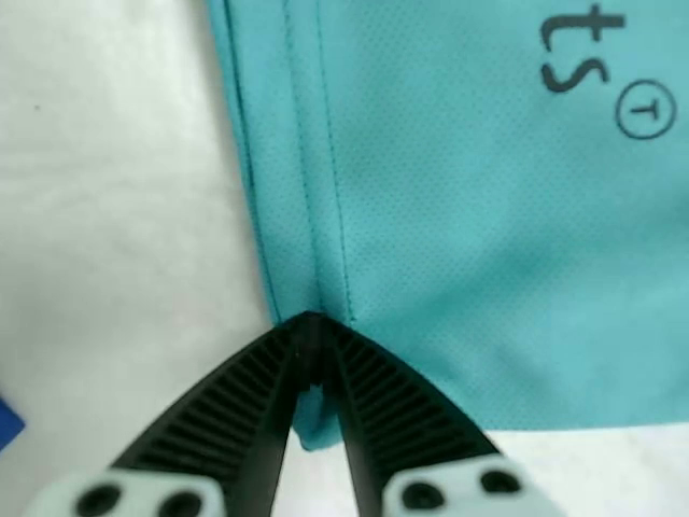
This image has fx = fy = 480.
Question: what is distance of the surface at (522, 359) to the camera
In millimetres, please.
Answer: That's 126mm.

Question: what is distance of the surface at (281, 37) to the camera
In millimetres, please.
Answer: That's 107mm.

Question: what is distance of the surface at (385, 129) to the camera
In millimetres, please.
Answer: That's 114mm.

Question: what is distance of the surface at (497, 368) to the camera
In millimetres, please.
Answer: That's 127mm.

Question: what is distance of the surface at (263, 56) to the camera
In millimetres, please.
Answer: That's 107mm.

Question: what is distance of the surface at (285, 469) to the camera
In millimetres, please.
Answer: That's 136mm.

